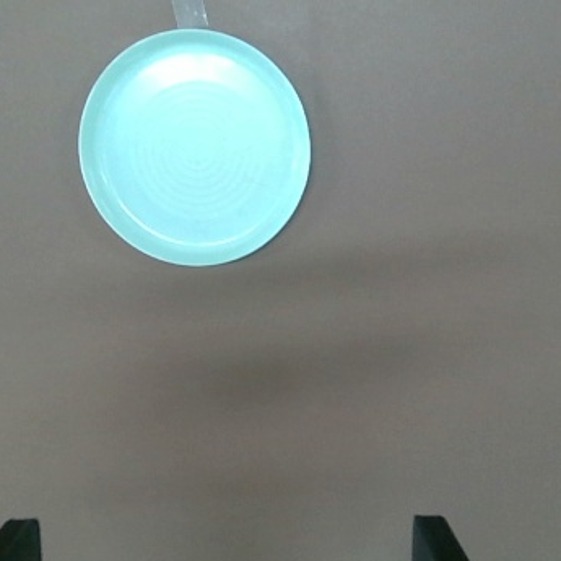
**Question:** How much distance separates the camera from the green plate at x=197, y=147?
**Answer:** 0.509 m

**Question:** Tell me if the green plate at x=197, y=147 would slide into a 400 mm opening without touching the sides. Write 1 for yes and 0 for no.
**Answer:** 1

